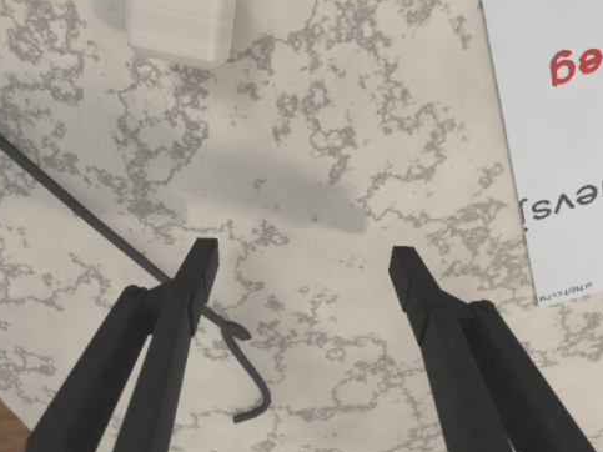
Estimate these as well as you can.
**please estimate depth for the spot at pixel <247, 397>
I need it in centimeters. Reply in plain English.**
Its depth is about 24.0 centimeters.

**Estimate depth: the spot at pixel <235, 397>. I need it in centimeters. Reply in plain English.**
It's 24.0 centimeters away.

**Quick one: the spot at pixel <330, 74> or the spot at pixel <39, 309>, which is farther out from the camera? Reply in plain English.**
The spot at pixel <39, 309> is farther.

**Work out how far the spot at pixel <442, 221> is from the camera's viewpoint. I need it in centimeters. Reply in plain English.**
I'd say 17.8 centimeters.

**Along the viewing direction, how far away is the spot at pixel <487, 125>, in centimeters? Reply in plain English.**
About 15.6 centimeters.

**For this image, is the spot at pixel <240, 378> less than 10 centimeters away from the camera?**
No

